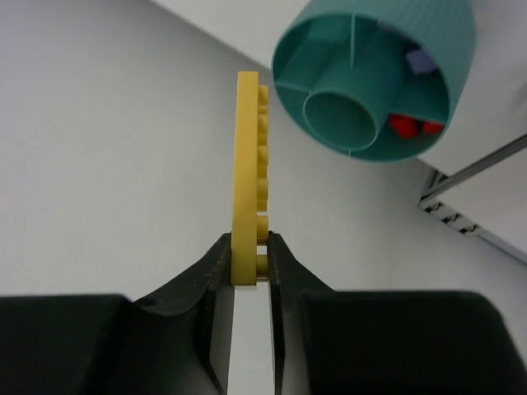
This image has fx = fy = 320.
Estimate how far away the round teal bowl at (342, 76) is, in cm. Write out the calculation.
Actual span ≈ 14.8 cm
Edges: (273, 80), (465, 80)
Span in the image = 465 − 273 = 192 px
Distance = focal length × actual span ÷ span in the image = 320 × 14.8 ÷ 192 = 24.7 cm
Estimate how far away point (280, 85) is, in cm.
29.4
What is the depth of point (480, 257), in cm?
48.1
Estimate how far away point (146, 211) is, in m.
0.426
